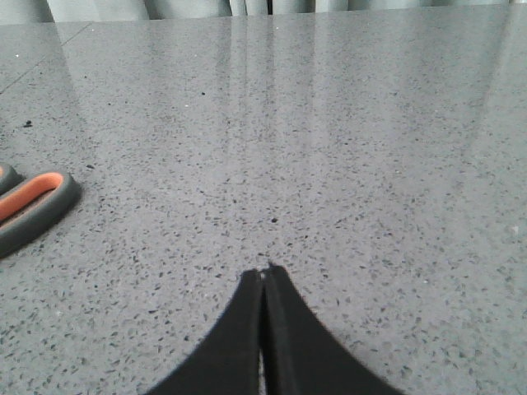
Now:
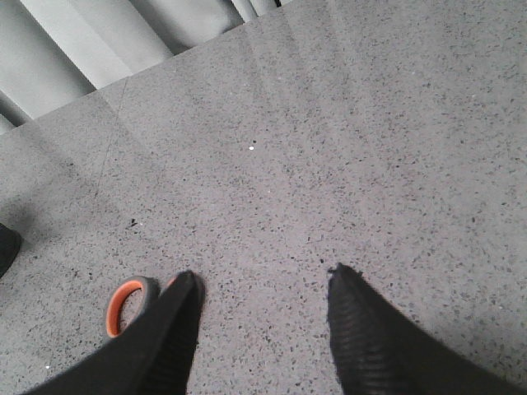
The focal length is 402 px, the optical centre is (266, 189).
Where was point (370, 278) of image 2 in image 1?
[285, 226]
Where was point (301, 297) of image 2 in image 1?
[196, 228]
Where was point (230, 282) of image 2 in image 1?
[116, 198]
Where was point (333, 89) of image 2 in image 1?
[301, 76]
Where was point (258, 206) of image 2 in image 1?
[183, 142]
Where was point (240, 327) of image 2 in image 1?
[105, 241]
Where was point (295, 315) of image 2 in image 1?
[180, 243]
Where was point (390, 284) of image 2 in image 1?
[305, 236]
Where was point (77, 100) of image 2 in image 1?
[28, 24]
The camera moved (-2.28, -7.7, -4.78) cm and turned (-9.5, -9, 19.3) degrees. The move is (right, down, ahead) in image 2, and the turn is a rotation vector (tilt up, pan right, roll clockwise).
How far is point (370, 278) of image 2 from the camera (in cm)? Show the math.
Same point in image 1: (285, 226)
Lens distortion: small
Corrected for the turn = (285, 226) rotated by (9.5, 9, -19.3) degrees = (348, 141)
Parallax in y = 141 - 278 = -137 px
Pixels from centre = 141 - 189 = -48 px
Depth = (focal length * move down - pixels from centre * move ahead) / parallax = (402 * (-7.7) - (-48) * (-4.78)) / (-137) = (-3095.4 - 229.44) / (-137) = -3324.84 / (-137) = 24.3 cm
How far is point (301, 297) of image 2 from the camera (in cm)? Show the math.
Same point in image 1: (196, 228)
Lens distortion: small
Corrected for the turn = (196, 228) rotated by (9.5, 9, -19.3) degrees = (264, 172)
Parallax in y = 172 - 297 = -125 px
Pixels from centre = 172 - 189 = -17 px
Depth = (focal length * move down - pixels from centre * move ahead) / parallax = (402 * (-7.7) - (-17) * (-4.78)) / (-125) = (-3095.4 - 81.26) / (-125) = -3176.66 / (-125) = 25.4 cm
